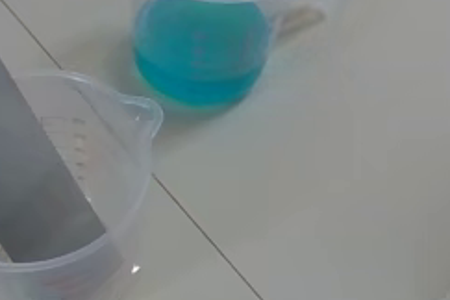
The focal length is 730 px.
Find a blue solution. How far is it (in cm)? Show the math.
Position in the image: (200, 52)
Edges: (133, 43), (266, 59)
Apparent size = √((266 - 133)² + (59 - 43)²) = 134 px
Real size ≈ 7.2 cm
Depth = focal length × real size / apparent size = 730 × 7.2 / 134 = 39.2 cm
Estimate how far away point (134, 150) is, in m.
0.294
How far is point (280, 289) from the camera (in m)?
0.340
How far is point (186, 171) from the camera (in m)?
0.380
